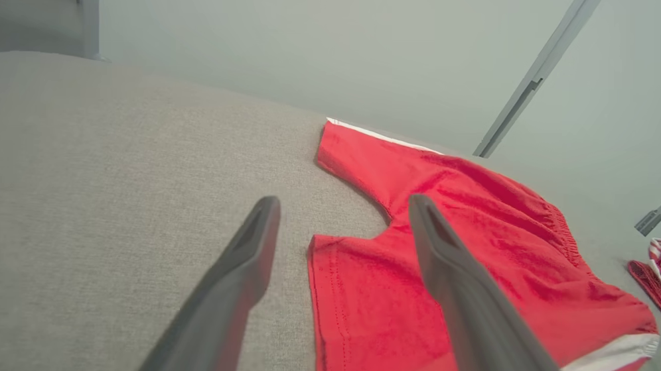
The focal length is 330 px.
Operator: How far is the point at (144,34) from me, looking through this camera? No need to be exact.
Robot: About 26 inches
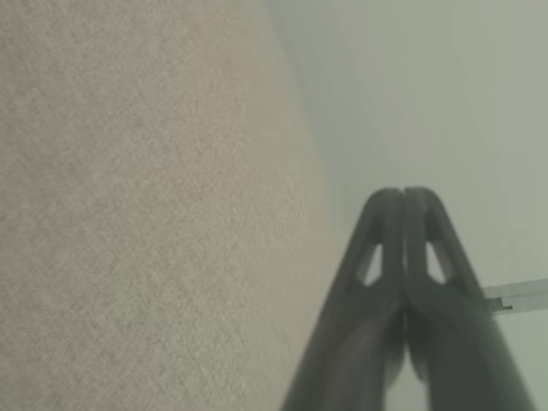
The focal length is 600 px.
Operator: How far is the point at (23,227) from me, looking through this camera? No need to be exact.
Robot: About 7 inches
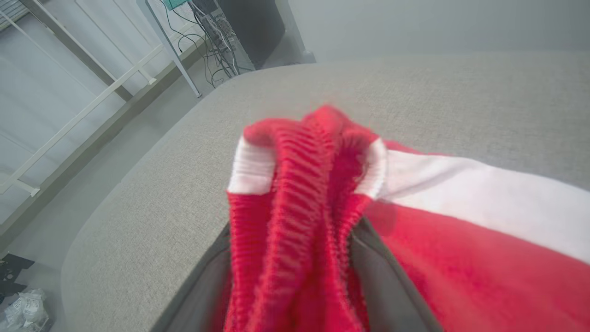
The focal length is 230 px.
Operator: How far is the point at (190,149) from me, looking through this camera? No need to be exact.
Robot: About 14 inches
